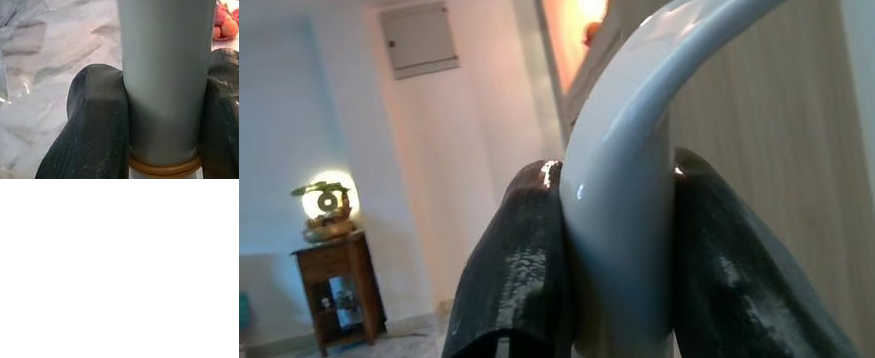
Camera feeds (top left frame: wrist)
Of the spot at [180, 146] and the spot at [151, 13], the lower depth value goes to the spot at [151, 13].
The spot at [126, 91] is at a depth of 8.4 cm.
The distance from the camera to the spot at [129, 108] is 8.4 cm.
The camera sees the spot at [191, 160] at a depth of 9.4 cm.
The picture puts the spot at [123, 20] at a depth of 7.4 cm.
The estimated depth of the spot at [161, 99] from the camera is 7.8 cm.
